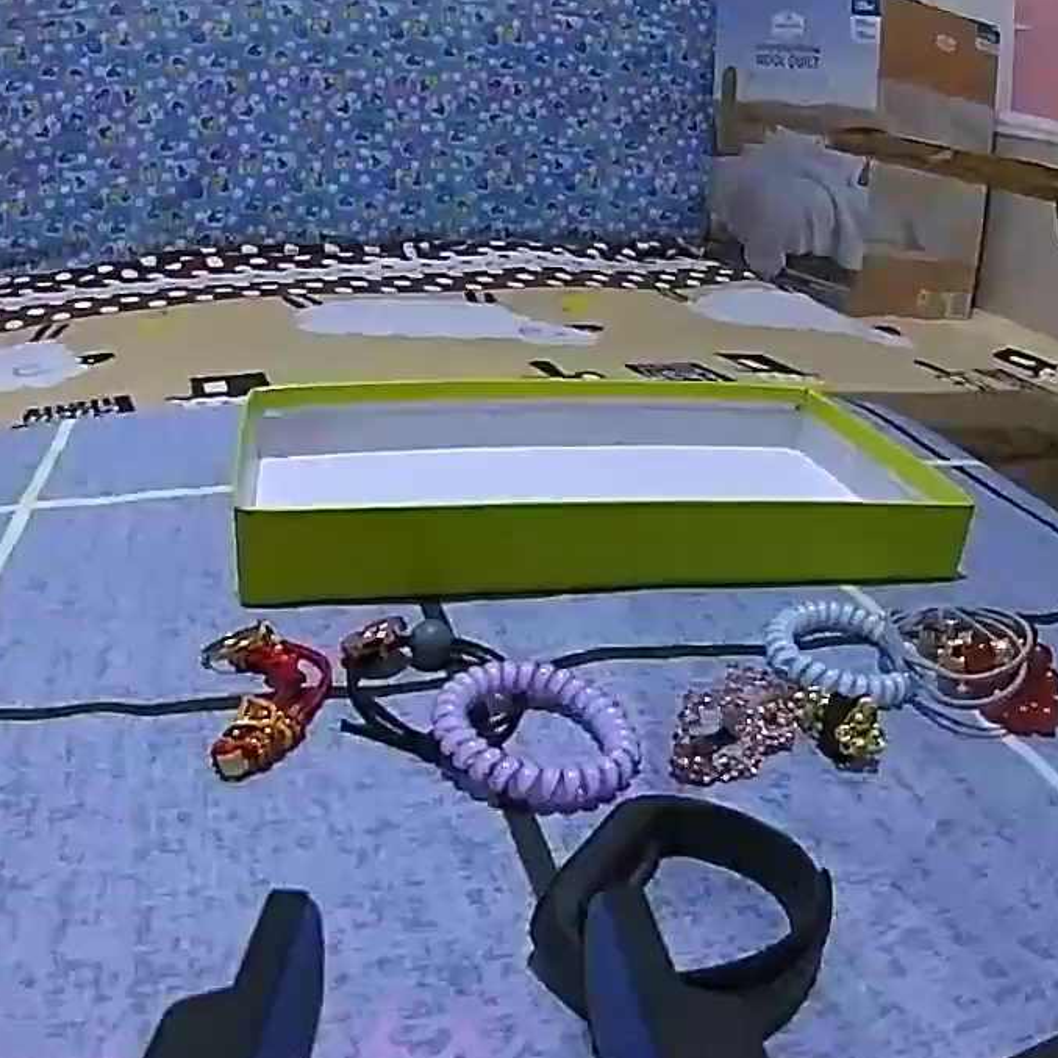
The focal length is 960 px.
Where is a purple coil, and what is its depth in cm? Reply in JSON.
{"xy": [483, 768], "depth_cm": 22.3}
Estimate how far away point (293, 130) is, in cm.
128.6
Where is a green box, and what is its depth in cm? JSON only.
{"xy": [771, 514], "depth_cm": 31.7}
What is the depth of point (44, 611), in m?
0.302
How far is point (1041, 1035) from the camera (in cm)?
15.7
